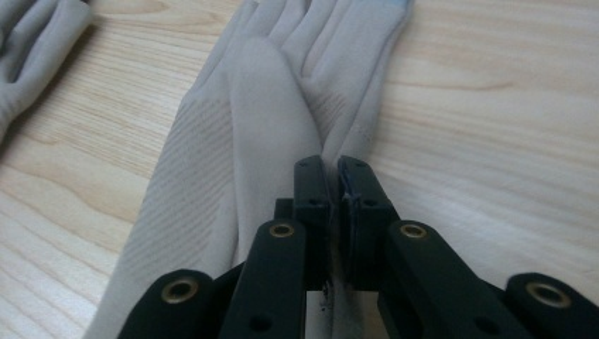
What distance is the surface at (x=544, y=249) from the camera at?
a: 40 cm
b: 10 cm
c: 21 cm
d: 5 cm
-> b
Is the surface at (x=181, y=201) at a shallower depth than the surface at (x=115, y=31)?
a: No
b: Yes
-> b
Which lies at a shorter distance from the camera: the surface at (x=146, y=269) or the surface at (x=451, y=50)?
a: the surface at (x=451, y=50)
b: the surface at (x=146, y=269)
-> b
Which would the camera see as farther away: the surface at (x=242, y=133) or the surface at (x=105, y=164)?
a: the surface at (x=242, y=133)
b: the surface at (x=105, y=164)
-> b
